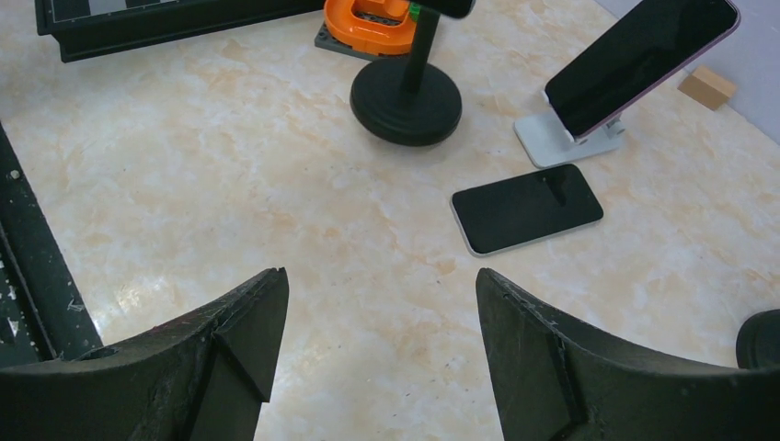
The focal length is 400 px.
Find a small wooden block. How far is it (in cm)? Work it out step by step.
Location: (705, 86)
Edge pixels: (689, 76), (727, 99)
Size in pixels = √((727 - 689)² + (99 - 76)²) = 44 px
Actual size ≈ 5.0 cm
Distance from the camera = focal length × actual size / size in pixels = 400 × 5.0 / 44 = 45.5 cm
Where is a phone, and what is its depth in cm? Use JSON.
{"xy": [515, 210], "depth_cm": 39.6}
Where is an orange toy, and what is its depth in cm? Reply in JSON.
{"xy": [377, 39], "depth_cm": 45.4}
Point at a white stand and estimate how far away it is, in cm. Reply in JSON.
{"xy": [554, 149], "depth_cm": 43.0}
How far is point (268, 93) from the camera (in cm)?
44.3
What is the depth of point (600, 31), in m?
0.527
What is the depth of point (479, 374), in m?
0.337
